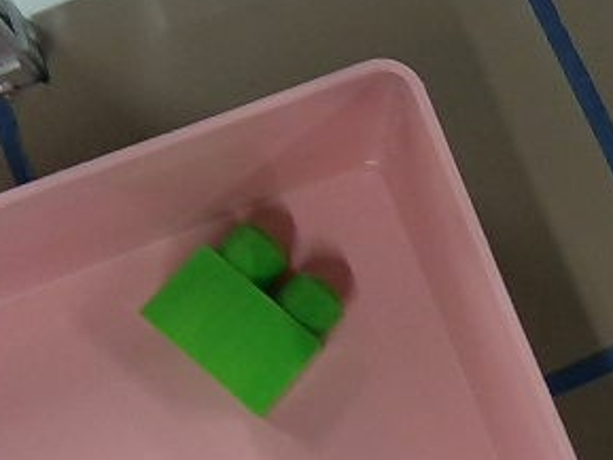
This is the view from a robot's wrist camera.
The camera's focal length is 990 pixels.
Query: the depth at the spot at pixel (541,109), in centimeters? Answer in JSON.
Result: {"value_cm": 43.7}
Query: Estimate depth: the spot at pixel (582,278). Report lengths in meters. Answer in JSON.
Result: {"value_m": 0.423}
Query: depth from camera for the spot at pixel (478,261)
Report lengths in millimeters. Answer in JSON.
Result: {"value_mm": 326}
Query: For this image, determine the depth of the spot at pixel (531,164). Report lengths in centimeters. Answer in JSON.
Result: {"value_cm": 43.3}
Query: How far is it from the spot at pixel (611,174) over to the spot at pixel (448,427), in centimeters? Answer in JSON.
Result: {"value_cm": 13.4}
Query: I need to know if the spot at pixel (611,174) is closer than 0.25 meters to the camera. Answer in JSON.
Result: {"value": false}
